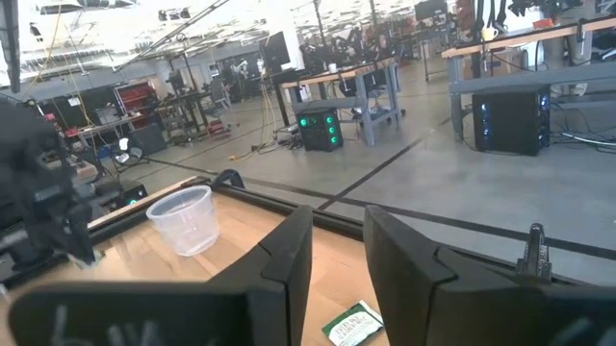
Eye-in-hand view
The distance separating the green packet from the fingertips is 23.0 cm.
